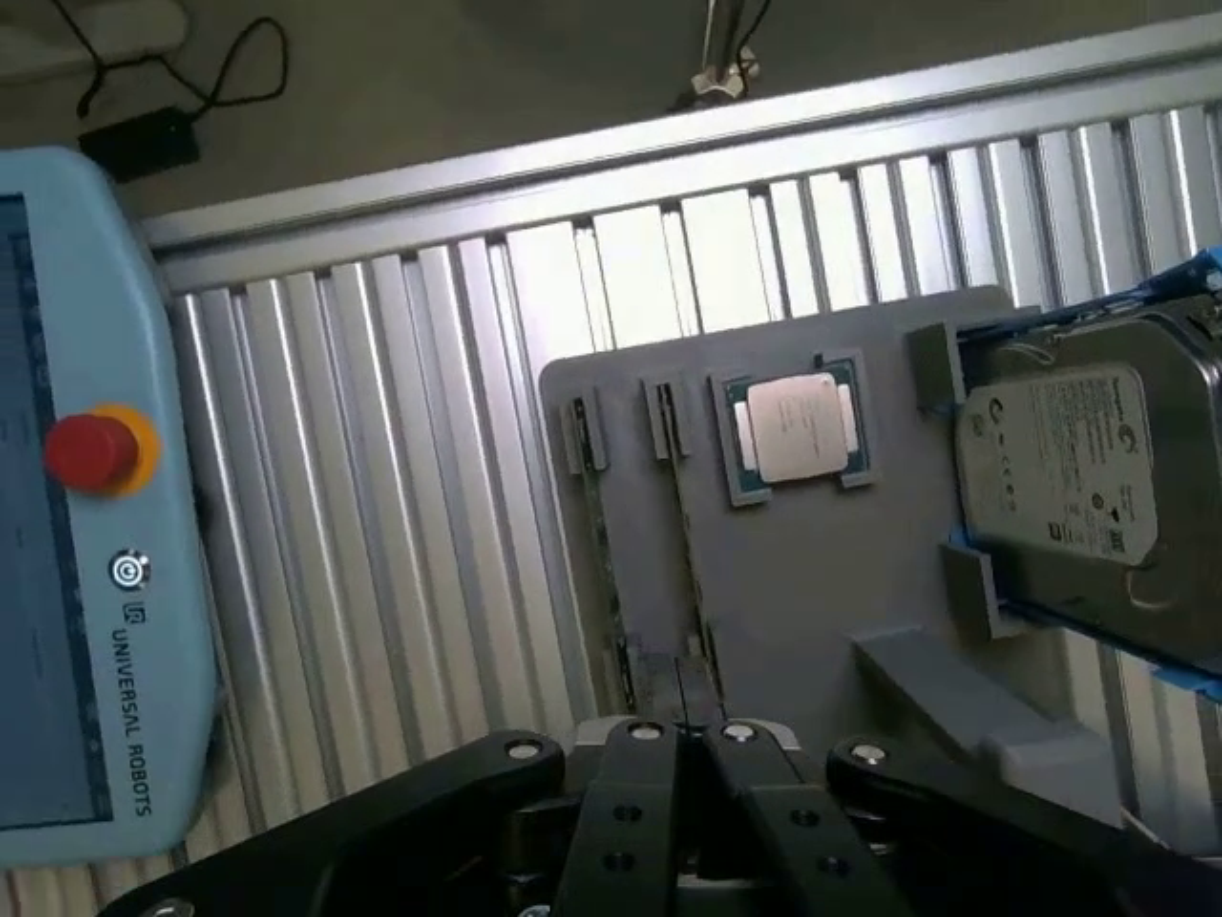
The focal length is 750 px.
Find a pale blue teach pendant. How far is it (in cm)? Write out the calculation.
Pixel: (86, 574)
Edge pixels: (108, 186), (108, 856)
Apparent size = 856 − 186 = 670 px
Actual size ≈ 27.8 cm
Distance = focal length × actual size / apparent size = 750 × 27.8 / 670 = 31.1 cm
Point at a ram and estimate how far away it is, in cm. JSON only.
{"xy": [686, 543], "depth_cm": 32.9}
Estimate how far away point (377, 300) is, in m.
0.341
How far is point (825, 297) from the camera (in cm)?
33.3
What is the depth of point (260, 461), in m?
0.343
